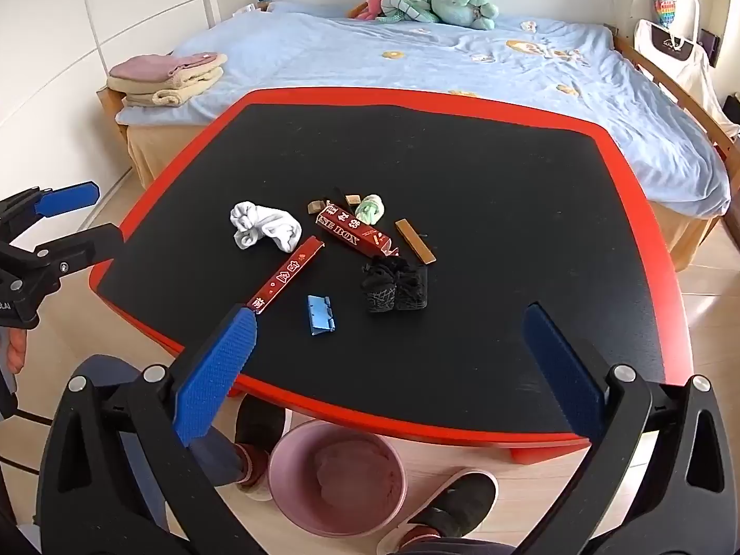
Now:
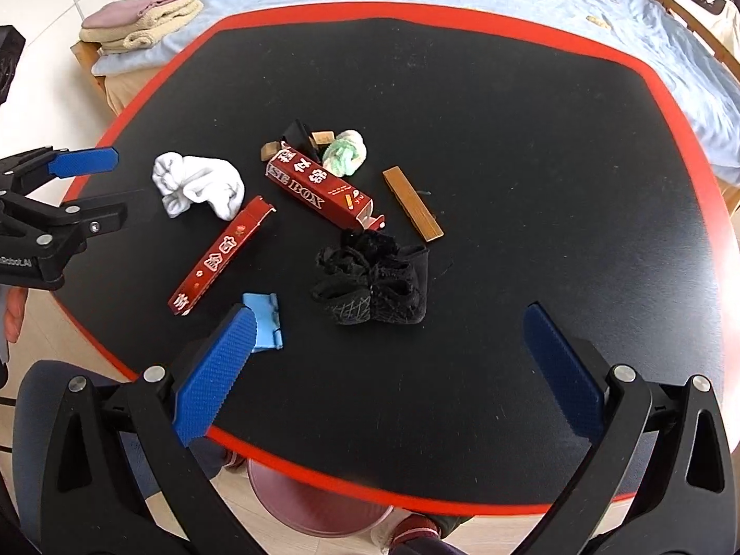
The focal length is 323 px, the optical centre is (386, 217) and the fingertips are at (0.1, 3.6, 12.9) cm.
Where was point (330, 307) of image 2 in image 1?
[372, 293]
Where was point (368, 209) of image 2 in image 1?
[388, 244]
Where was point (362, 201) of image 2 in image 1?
[384, 239]
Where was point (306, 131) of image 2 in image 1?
[342, 194]
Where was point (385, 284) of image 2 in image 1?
[403, 281]
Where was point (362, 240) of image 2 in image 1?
[386, 260]
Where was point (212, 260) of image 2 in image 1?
[282, 275]
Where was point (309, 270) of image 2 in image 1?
[352, 279]
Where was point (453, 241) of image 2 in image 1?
[444, 264]
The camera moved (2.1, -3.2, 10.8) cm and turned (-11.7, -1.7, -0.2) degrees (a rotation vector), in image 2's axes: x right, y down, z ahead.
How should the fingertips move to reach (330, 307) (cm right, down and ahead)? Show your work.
Match in image 1: (372, 293)
Lens distortion: small
Corrected for the turn = (372, 293) rotated by (11.7, 1.7, 0.2) degrees = (382, 226)
Parallax in y = 226 - 307 = -81 px
Pixels from centre = 226 - 217 = 9 px
Depth = (focal length · move down - pixels from centre · move ahead) / parallax = (323 · (-3.2) - 9 · 10.8) / (-81) = (-1033.6 - 97.2) / (-81) = -1130.8 / (-81) = 14.0 cm
Right of the camera ≈ -2.5 cm
Down from the camera ≈ 4.1 cm
Offset = (right, down, depth) - fingertips = (-2.5, 4.1, 14.0) - (0.1, 3.6, 12.9) = (-2.6, 0.5, 1.1) cm
Between the fingers? maybe
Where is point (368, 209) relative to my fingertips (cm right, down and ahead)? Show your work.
Match in image 1: (388, 244)
Lens distortion: small
Corrected for the turn = (388, 244) rotated by (11.7, 1.7, 0.2) degrees = (398, 178)
Parallax in y = 178 - 209 = -31 px
Pixels from centre = 178 - 217 = -39 px
Depth = (focal length · move down - pixels from centre · move ahead) / parallax = (323 · (-3.2) - (-39) · 10.8) / (-31) = (-1033.6 - (-421.2)) / (-31) = -612.4 / (-31) = 19.8 cm
Right of the camera = (x - centre x) · depth / focal length = (368 - 386) · 19.8 / 323 = -1.1 cm
Down from the camera = (y - centre y) · depth / focal length = (209 - 217) · 19.8 / 323 = -0.5 cm
Offset = (right, down, depth) - fingertips = (-1.1, -0.5, 19.8) - (0.1, 3.6, 12.9) = (-1.2, -4.1, 6.9) cm
Between the fingers? no
